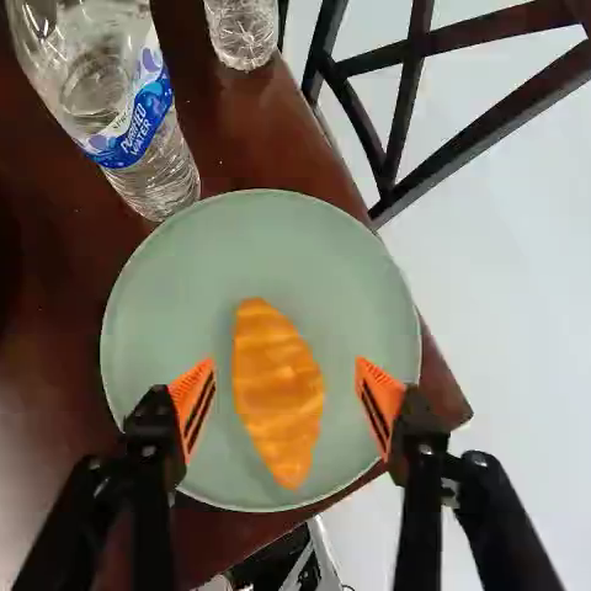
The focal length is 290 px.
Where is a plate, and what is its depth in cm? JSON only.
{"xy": [298, 240], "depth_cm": 25.8}
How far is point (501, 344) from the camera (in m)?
1.027
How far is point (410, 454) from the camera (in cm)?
11.6
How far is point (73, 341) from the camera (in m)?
0.240
